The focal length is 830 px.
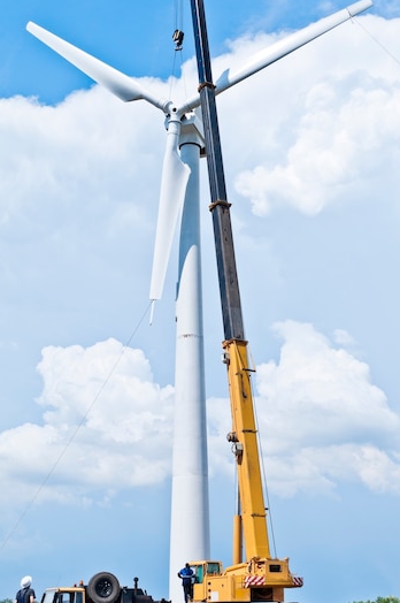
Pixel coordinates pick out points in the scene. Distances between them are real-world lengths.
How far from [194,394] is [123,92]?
1393 centimetres

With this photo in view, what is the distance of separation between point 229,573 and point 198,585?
64.7 inches

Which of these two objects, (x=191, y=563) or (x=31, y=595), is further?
(x=191, y=563)

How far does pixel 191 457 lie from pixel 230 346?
274 inches

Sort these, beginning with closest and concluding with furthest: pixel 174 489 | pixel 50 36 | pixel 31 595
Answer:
pixel 31 595 → pixel 174 489 → pixel 50 36

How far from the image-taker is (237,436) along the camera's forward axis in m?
24.1

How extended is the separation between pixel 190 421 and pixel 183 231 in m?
7.95

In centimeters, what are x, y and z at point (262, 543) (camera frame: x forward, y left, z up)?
(2347, -177, -685)

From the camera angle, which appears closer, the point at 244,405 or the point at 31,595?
the point at 31,595

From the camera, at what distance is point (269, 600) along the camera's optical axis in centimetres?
2404

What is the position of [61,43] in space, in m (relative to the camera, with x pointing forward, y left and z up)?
(37.41, 6.23, 11.61)

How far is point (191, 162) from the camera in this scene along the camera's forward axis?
116ft

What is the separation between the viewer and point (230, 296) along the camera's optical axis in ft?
84.4

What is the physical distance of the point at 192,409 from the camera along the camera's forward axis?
102 ft

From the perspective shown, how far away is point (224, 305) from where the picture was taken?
25.7 meters

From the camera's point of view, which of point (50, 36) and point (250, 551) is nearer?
point (250, 551)

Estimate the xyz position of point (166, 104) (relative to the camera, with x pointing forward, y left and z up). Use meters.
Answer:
(35.45, 1.45, 8.42)

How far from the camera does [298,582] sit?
24279mm

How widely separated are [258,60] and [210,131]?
21.0ft

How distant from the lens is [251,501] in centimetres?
2336

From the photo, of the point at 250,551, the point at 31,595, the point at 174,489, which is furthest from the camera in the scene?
the point at 174,489

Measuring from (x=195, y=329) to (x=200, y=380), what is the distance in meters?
2.03

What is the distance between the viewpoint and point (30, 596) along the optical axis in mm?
18355
